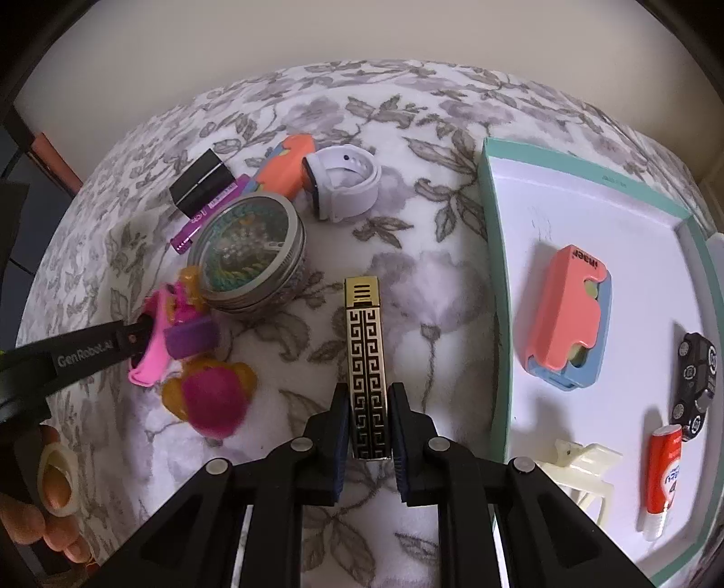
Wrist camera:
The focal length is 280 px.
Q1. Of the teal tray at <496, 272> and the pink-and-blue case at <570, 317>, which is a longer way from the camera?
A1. The teal tray sits farther back.

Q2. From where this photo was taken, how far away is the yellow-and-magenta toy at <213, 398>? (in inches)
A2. 4.0 inches.

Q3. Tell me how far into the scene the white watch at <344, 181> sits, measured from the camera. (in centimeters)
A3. Approximately 17.5 centimeters.

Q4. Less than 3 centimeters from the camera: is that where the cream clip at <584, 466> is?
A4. No.

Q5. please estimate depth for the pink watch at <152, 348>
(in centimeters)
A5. Roughly 11.5 centimeters from the viewpoint.

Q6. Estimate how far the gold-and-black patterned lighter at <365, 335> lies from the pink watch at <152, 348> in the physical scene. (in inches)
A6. They're about 4.5 inches apart.

